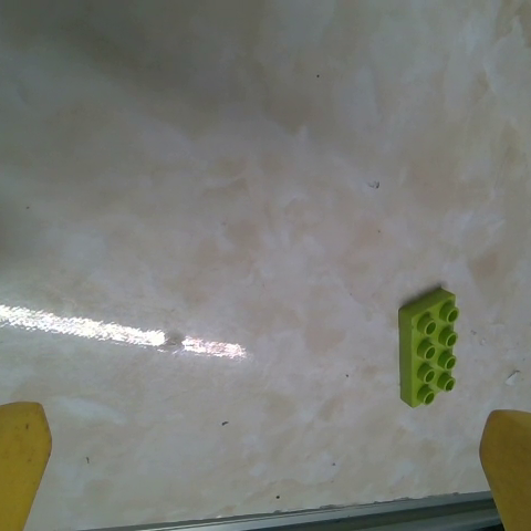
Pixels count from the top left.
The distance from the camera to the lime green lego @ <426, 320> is 21.9cm.
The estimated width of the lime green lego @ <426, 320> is 3.0cm.
